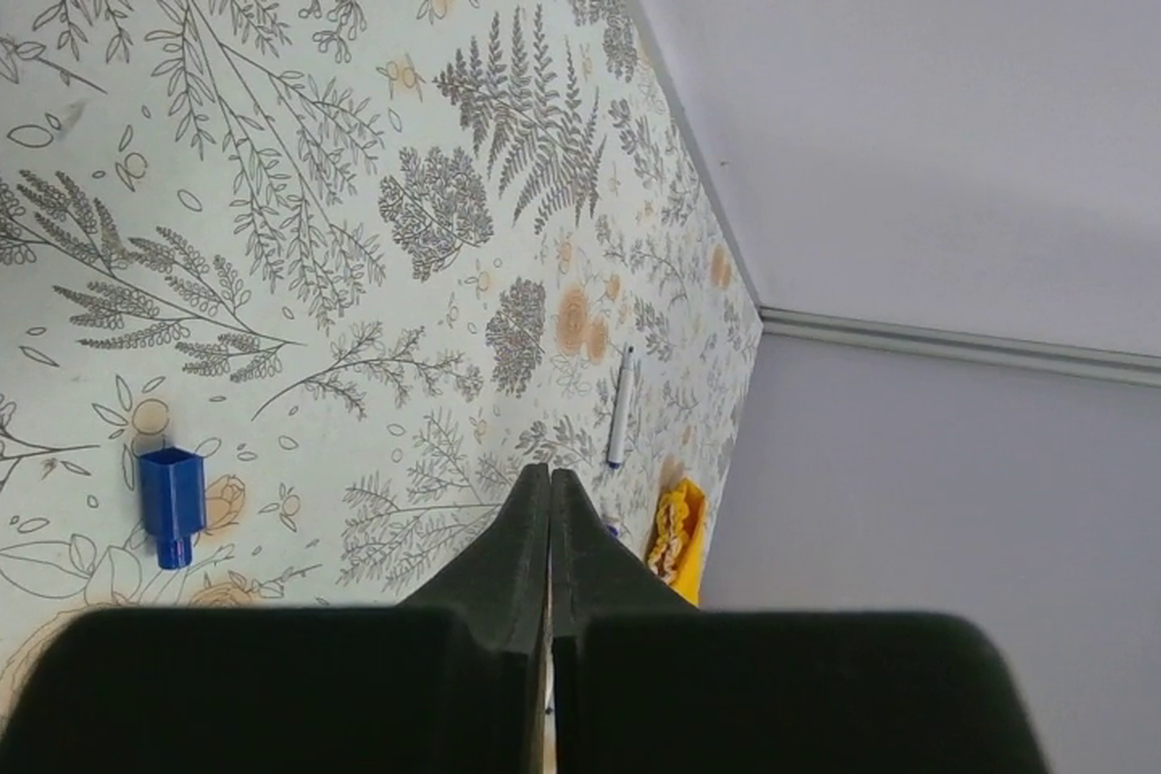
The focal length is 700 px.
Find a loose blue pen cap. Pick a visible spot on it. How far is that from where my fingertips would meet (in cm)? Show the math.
Where the fingertips would meet: pixel (554, 482), depth ≈ 14.9 cm
Loose blue pen cap: pixel (171, 505), depth ≈ 19.0 cm
Forward = object depth − fingertip depth = 19.0 − 14.9 = 4.1 cm
Right of the fingertips ≈ -10.6 cm
Down from the fingertips ≈ 1.2 cm
Total distance = √(forward² + right² + down²) = √(4.1² + (-10.6)² + 1.2²) = 11.4 cm
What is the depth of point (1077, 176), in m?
0.496
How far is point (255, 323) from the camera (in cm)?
21.8
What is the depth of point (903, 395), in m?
0.844
